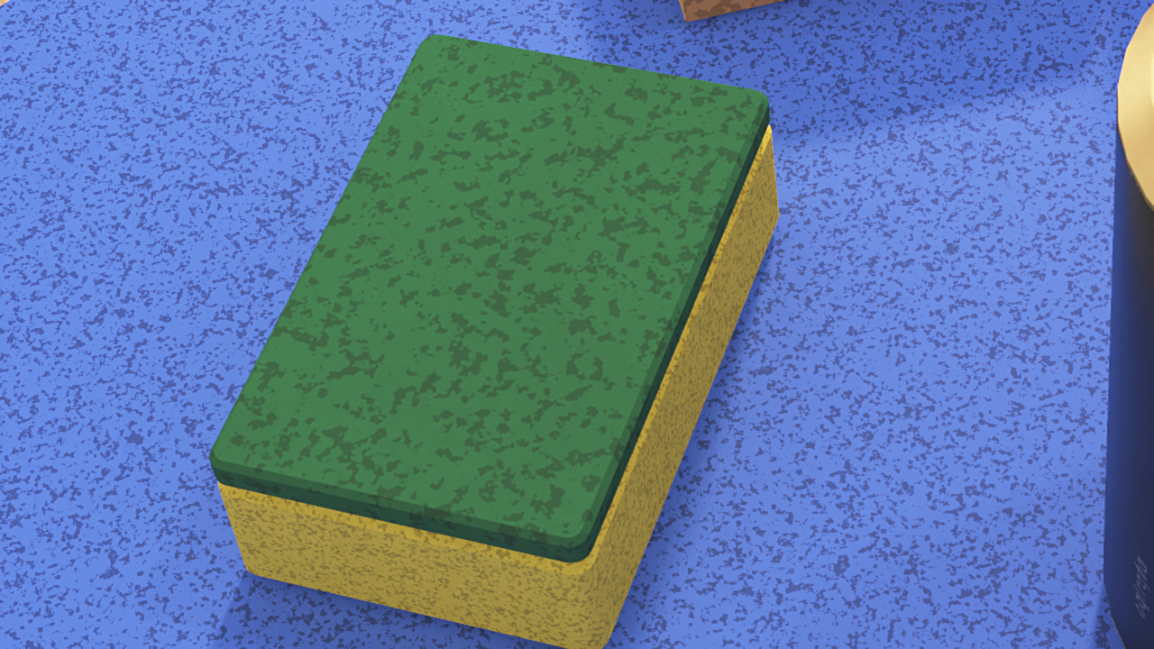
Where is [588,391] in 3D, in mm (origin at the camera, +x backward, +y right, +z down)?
(-472, 2, 10)

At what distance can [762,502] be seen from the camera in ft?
1.62

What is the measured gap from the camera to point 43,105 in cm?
56.8

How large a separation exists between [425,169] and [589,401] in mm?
56

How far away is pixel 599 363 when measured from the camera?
0.48m

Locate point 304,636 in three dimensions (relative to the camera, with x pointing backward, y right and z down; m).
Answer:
(-0.487, -0.042, 0.049)

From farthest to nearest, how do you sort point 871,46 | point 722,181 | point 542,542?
point 871,46
point 722,181
point 542,542

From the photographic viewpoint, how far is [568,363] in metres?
0.48

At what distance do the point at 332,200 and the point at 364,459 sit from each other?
0.09m

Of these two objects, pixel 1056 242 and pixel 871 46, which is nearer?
pixel 1056 242

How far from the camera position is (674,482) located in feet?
1.63

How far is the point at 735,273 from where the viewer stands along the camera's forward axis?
508mm

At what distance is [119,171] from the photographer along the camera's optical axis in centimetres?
55.5

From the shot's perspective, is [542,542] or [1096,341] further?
[1096,341]

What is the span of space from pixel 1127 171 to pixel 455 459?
0.12 meters

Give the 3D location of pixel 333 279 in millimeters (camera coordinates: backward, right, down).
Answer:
(-492, -38, -7)

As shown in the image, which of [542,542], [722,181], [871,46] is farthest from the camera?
[871,46]

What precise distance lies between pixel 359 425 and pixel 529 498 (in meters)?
0.03

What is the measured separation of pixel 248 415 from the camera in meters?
0.48

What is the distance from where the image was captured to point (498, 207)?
49.8 centimetres

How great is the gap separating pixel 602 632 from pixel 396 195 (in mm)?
80

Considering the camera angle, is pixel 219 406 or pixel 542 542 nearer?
pixel 542 542

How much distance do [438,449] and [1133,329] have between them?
11.2cm
